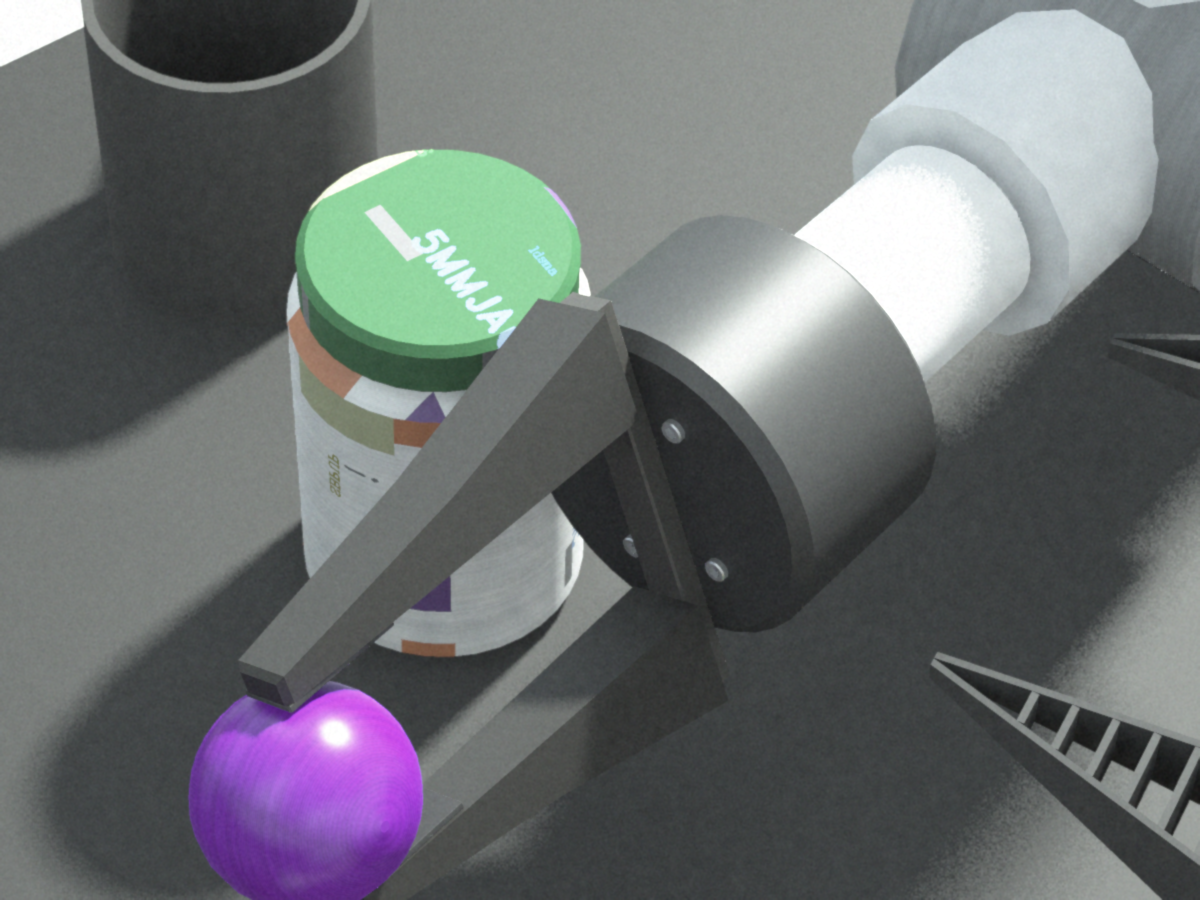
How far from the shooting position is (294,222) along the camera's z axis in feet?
2.663

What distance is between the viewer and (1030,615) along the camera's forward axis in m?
0.783

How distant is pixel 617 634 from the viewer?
649 mm

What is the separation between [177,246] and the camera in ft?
2.678

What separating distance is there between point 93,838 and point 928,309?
228 mm

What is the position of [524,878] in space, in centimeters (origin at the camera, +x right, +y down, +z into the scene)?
(-1.7, 9.7, 73.2)

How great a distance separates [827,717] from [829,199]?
170 mm

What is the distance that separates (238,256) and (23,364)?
0.207ft

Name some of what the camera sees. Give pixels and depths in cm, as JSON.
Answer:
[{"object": "ball", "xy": [306, 797], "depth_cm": 57.2}]

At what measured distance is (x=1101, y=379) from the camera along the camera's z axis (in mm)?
832

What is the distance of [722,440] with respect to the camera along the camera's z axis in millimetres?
622

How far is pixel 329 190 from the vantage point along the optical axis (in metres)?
0.713

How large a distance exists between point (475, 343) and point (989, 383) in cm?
19.2

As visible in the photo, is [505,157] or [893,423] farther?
[505,157]

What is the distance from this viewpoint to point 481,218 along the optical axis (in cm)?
70.8

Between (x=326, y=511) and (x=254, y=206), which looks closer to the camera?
(x=326, y=511)

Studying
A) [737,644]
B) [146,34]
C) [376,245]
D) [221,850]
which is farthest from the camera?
[146,34]

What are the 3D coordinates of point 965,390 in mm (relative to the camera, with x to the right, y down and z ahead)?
(94, -15, 828)
